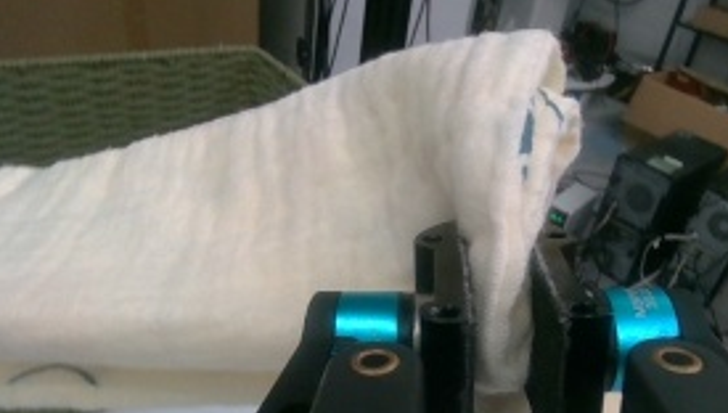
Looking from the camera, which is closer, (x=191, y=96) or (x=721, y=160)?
(x=191, y=96)

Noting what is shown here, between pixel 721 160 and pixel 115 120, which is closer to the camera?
pixel 115 120

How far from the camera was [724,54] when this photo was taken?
281.7 centimetres

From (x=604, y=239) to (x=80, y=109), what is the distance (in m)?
1.438

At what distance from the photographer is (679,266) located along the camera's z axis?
1.498 m

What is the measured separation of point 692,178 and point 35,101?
5.051 feet

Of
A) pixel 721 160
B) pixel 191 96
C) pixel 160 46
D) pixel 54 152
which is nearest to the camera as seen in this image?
pixel 54 152

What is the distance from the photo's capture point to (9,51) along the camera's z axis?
167.5 centimetres

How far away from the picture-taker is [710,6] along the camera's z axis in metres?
2.634

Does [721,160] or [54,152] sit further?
[721,160]

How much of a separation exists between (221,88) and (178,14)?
136.1 cm

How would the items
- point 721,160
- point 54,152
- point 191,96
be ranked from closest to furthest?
point 54,152, point 191,96, point 721,160

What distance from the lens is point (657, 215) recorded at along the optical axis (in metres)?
1.475

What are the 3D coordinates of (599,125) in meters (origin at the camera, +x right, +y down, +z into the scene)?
(1.140, -0.392, 2.703)

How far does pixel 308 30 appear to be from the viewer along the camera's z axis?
7.279 ft

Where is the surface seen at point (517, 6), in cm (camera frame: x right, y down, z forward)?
(78.1, -100.7, 291.1)

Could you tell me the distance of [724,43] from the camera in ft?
9.235

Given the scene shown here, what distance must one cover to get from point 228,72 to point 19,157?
189 millimetres

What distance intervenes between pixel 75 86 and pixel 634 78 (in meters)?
3.013

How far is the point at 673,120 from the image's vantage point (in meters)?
2.338

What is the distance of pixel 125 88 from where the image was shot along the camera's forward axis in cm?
53.1

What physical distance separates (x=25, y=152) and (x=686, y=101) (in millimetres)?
2426

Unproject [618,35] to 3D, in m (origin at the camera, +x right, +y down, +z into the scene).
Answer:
(1.446, -0.972, 3.197)
